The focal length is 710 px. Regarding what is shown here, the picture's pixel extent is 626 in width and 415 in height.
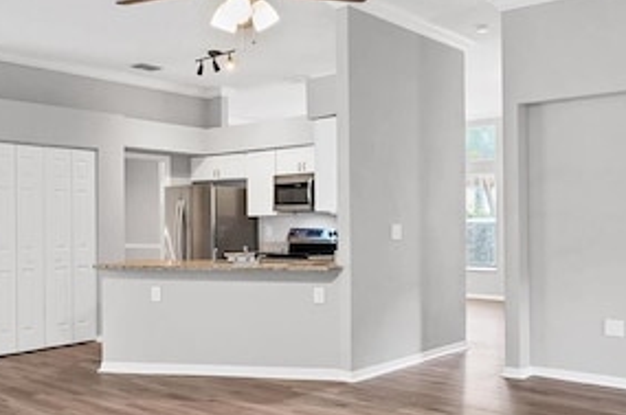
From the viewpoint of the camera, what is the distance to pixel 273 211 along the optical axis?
27.1 ft

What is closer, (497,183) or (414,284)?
(414,284)

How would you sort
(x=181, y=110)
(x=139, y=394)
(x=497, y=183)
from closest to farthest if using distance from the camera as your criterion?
1. (x=139, y=394)
2. (x=181, y=110)
3. (x=497, y=183)

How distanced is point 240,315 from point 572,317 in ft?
8.42

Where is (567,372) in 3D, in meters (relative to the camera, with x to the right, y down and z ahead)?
(1.95, 1.27, 5.50)

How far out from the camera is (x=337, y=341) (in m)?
5.51

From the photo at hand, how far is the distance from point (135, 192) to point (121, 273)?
278 centimetres

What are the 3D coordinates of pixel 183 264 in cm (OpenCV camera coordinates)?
(-105, 47, 570)

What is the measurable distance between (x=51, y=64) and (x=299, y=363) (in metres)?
4.32

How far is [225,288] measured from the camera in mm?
5670

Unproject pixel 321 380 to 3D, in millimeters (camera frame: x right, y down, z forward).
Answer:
(62, 1346, 5469)

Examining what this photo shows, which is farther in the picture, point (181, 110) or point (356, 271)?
point (181, 110)

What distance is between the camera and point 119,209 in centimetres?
754

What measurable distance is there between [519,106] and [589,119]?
0.52 m

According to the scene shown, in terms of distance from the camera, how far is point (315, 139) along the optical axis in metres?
7.56

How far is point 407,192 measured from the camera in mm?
6175

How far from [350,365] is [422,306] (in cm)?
116

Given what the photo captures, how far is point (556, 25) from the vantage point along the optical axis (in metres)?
5.45

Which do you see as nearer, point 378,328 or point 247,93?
point 378,328

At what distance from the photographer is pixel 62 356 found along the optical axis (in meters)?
6.49

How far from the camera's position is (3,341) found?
6.49 m

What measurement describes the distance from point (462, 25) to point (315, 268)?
8.77 ft

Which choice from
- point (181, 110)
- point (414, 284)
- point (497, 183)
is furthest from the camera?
point (497, 183)
